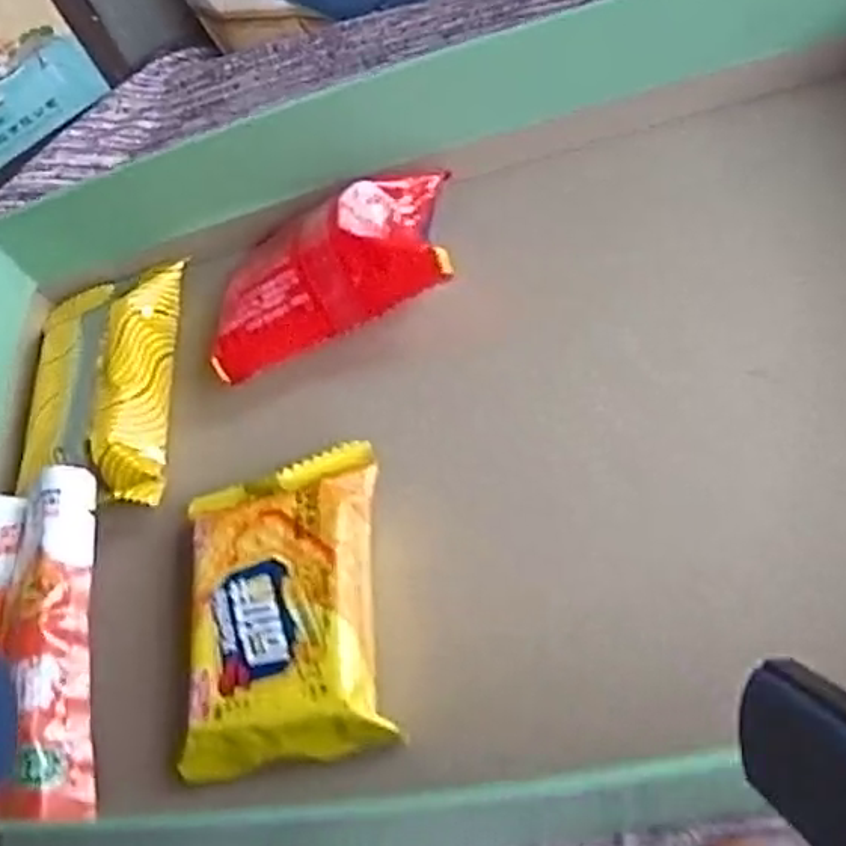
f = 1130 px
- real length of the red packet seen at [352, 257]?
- about 77 mm
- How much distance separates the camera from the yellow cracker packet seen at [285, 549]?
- about 309 mm
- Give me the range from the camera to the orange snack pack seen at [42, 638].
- about 329 mm
